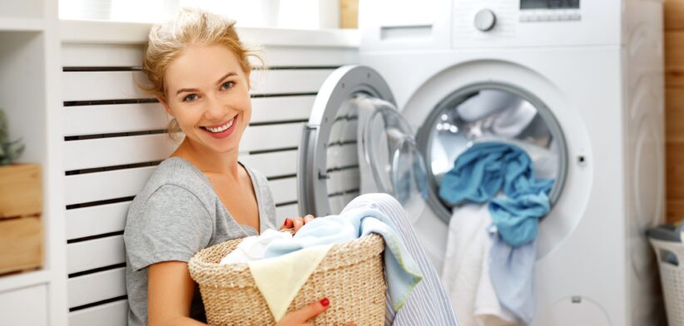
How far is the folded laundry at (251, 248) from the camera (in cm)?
276.2
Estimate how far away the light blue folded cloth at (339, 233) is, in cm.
276.4
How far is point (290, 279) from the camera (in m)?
2.671
